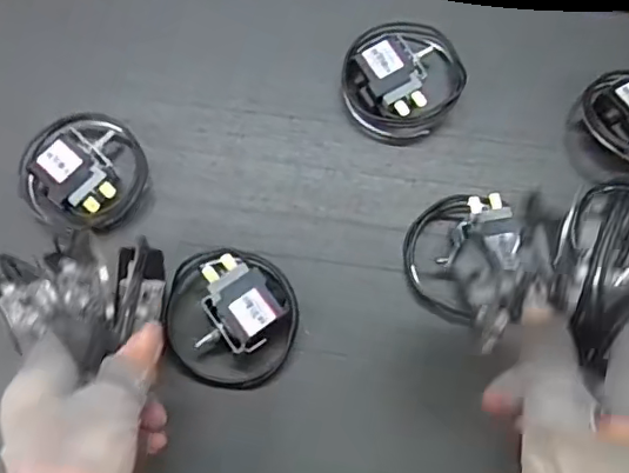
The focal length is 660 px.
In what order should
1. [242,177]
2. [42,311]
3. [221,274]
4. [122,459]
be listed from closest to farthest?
1. [122,459]
2. [42,311]
3. [221,274]
4. [242,177]

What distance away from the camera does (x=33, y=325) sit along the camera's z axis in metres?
0.351

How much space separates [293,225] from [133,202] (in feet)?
0.358

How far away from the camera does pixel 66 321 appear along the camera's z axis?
34.2 centimetres

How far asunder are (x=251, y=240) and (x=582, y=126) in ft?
0.824

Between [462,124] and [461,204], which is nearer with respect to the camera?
[461,204]

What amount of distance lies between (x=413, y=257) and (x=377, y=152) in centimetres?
8.2

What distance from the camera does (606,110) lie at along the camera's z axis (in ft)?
1.492

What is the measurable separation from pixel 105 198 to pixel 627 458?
13.21 inches

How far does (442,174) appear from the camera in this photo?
1.534 feet

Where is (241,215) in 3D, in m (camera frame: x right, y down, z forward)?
(-0.050, -0.014, 0.455)

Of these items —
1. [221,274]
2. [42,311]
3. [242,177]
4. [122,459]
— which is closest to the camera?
[122,459]

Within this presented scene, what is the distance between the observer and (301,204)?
45.8cm

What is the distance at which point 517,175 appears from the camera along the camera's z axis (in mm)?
466

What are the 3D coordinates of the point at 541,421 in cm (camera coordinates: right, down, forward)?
(9.5, 7.8, 27.8)

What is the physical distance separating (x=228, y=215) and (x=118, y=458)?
0.616 feet

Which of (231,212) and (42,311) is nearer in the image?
(42,311)

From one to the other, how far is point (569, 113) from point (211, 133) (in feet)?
0.863

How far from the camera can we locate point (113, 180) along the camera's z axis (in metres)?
0.449

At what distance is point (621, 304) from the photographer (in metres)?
0.287

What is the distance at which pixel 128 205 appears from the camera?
44.5 cm

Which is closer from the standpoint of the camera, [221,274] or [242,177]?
[221,274]

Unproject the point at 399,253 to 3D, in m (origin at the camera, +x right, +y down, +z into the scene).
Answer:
(0.057, 0.011, 0.446)
